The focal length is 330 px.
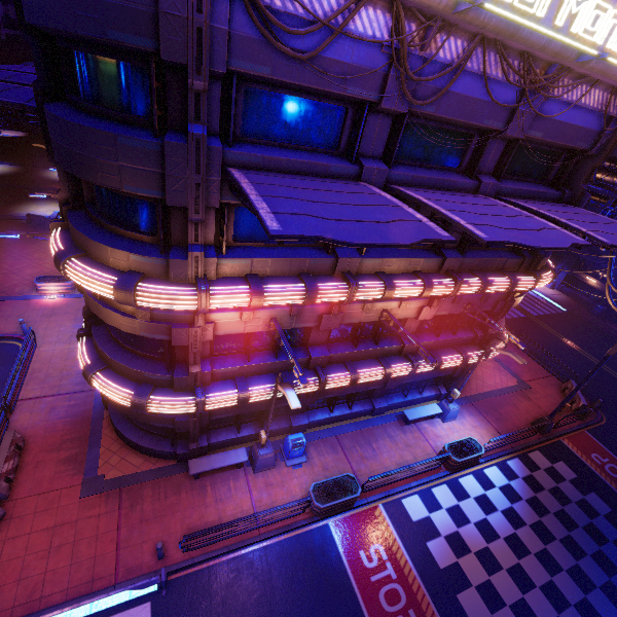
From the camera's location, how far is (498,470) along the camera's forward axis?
17980 millimetres

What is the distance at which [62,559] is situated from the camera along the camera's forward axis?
437 inches

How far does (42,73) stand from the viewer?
344 inches

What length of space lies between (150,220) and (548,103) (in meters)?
13.2

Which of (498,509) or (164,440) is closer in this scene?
(164,440)

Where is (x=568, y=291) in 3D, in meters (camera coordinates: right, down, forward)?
(31.06, -2.02, 40.16)

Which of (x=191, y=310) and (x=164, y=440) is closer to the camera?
(x=191, y=310)

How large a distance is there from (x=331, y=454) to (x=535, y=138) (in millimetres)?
15664

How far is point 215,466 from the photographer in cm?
1405

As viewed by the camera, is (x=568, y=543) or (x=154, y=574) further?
(x=568, y=543)

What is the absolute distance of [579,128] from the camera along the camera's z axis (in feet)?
39.9

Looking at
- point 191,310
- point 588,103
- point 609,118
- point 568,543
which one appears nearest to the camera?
point 191,310

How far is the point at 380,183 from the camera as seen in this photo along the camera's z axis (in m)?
10.2

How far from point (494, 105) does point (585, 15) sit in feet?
8.19

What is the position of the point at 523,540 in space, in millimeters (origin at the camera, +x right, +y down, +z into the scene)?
(9720, 10492, 15175)

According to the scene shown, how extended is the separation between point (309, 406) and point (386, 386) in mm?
4228

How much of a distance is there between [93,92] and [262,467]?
48.2 ft

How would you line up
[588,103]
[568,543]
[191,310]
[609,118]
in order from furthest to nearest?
[568,543], [609,118], [588,103], [191,310]

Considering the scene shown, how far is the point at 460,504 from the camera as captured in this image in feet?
52.3

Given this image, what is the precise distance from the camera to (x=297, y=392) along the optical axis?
13756 millimetres

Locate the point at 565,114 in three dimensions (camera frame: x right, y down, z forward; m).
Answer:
(8.85, -6.70, 11.54)

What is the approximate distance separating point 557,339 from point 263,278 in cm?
3232

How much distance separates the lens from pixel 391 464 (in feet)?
54.9
